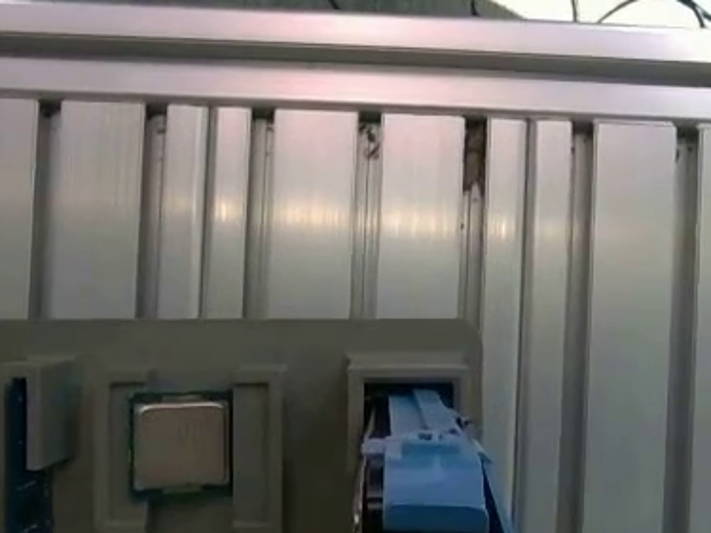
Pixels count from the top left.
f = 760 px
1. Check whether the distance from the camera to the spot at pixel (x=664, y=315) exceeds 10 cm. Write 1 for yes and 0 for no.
1
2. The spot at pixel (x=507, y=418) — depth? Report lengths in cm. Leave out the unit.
27.4
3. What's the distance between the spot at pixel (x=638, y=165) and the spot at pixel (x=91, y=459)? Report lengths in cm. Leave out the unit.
22.7
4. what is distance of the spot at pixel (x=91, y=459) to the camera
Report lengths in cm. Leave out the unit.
26.9
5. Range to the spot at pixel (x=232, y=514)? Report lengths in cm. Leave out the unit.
26.5
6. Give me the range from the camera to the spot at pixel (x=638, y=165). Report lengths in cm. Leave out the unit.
27.9
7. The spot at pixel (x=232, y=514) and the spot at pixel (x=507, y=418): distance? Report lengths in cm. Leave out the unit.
10.5
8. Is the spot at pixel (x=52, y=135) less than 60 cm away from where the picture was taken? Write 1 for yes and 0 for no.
1
